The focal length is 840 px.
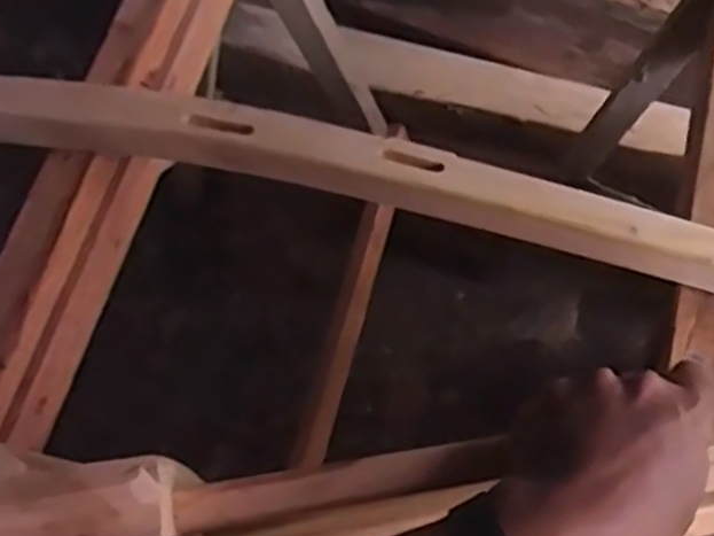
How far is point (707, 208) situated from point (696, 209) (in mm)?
12

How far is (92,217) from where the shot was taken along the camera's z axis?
89.4 centimetres

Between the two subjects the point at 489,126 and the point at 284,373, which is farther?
the point at 284,373

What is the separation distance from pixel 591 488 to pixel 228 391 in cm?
135.4

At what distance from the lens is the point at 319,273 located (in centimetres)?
180.3

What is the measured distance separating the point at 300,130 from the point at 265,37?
32.76 inches

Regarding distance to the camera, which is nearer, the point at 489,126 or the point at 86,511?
the point at 86,511

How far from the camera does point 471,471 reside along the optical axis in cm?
40.5

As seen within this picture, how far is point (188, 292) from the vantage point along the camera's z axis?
5.835 feet

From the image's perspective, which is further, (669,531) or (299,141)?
(299,141)

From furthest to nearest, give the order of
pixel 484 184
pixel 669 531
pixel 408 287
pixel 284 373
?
pixel 284 373 → pixel 408 287 → pixel 484 184 → pixel 669 531

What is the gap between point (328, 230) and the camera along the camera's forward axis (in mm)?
1815

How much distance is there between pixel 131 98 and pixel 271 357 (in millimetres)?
935

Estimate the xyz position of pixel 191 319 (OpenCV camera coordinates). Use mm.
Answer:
(-331, 108, 1741)

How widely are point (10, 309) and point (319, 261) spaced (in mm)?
1016

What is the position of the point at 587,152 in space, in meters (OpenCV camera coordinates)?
(0.359, -0.179, 1.297)

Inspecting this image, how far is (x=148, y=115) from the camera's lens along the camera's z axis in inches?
33.64

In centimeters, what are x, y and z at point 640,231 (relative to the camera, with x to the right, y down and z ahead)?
(26.1, -3.4, 75.5)

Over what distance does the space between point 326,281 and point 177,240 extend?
32.4cm

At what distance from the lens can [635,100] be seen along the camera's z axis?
3.903 ft

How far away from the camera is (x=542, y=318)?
1647 mm

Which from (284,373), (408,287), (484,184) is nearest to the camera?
(484,184)

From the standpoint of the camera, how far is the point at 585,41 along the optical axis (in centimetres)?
161.8
